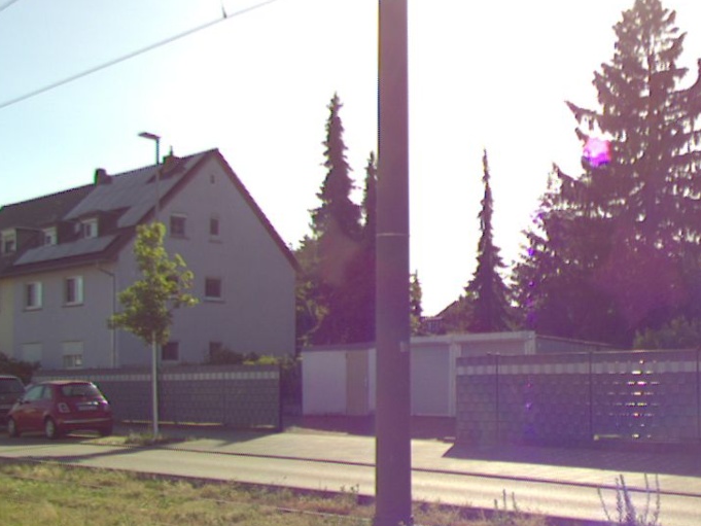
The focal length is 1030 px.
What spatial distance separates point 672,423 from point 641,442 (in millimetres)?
806

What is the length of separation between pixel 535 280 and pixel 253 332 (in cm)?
1616

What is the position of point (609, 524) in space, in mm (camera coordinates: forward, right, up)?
(10794, 2829, -2773)

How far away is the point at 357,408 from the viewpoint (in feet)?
104

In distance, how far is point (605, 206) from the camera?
46.7m

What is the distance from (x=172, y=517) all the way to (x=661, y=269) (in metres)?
35.2

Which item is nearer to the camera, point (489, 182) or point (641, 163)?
point (641, 163)

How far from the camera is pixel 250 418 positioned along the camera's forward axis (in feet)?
93.5

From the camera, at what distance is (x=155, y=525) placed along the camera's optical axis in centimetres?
1144

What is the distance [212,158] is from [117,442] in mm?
22705

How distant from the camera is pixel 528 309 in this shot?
54.9 m

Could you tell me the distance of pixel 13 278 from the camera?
172ft

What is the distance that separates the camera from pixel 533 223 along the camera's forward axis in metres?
57.3

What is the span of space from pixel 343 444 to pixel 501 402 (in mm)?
5346

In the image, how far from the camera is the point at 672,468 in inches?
665

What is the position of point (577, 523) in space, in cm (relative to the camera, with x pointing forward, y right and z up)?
(1077, 247, -274)

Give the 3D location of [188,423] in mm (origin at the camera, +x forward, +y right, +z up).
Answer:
(30714, -4594, -4576)

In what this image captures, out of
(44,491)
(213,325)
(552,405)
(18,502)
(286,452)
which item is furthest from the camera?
(213,325)

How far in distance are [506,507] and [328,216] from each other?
33.5 m

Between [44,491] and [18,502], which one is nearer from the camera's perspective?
[18,502]

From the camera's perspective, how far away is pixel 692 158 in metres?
43.9

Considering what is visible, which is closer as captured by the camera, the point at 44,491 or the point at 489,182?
the point at 44,491

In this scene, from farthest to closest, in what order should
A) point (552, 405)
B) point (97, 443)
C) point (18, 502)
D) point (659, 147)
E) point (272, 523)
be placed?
point (659, 147) > point (97, 443) > point (552, 405) > point (18, 502) > point (272, 523)
